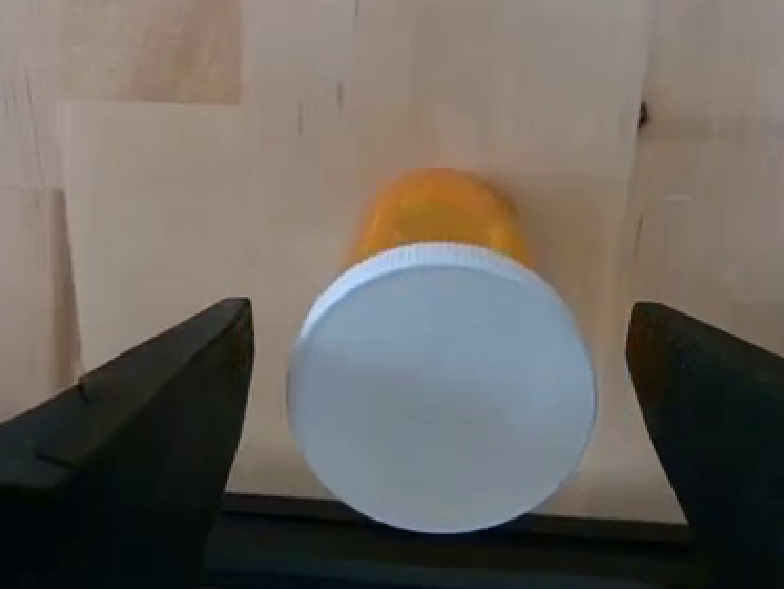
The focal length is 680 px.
Work out how far the gripper fingertips are from the white cap @ column 442, row 375. Give it in centimetres.
-> 2.0 cm
